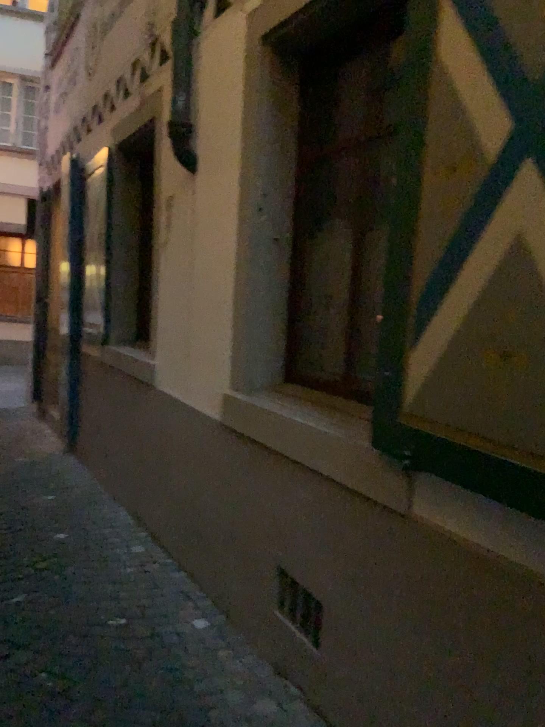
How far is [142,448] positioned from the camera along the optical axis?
3861 millimetres

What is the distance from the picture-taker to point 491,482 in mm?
1354

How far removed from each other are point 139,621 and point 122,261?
282cm

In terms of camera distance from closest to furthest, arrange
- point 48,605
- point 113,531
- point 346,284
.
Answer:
point 346,284 → point 48,605 → point 113,531

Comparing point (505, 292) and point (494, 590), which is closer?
point (505, 292)

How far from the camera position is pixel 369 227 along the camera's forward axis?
2461 millimetres

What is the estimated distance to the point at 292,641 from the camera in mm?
2232

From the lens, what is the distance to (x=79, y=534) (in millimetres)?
3582

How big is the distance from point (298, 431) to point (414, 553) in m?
0.68

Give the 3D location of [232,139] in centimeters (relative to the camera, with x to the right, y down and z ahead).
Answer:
(-18, -100, 280)

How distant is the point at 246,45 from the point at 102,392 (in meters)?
2.77

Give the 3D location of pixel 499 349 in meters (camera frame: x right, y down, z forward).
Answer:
(0.51, -0.01, 1.35)

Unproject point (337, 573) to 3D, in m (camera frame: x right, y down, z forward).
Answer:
(0.22, 0.72, 1.99)

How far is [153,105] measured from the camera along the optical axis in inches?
148

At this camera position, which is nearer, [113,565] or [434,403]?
[434,403]

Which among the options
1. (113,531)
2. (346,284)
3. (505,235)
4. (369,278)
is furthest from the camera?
(113,531)

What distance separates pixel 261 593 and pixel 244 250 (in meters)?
1.45

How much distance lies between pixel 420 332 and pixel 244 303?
1165 mm

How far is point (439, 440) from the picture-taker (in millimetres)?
1517

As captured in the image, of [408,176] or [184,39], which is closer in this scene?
[408,176]

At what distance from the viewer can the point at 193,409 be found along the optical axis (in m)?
3.16

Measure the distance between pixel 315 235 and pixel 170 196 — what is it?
1.34 metres

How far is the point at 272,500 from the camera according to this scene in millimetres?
2396
